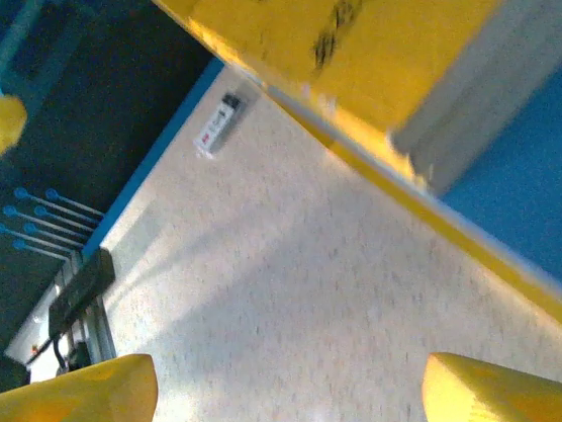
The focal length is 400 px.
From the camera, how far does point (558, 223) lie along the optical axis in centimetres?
11.4

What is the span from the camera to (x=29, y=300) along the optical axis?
0.737 m

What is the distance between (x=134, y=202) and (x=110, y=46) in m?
0.238

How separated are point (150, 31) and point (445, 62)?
1.979ft

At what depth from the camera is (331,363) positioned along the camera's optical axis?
1.001 ft

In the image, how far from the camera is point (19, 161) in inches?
24.13

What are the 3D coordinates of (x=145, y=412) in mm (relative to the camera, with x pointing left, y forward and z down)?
(30, 85, 44)

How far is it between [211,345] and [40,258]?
47.9cm

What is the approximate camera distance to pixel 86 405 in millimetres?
65

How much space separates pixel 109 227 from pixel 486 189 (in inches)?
26.61

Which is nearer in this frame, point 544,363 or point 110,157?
point 544,363

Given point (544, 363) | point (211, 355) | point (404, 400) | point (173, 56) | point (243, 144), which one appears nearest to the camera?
point (544, 363)

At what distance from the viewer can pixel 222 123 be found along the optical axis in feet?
1.753

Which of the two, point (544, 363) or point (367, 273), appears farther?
point (367, 273)

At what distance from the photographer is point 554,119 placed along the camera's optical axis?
126mm

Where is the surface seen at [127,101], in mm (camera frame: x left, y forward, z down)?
(249, 649, -177)

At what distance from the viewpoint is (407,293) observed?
0.944 ft
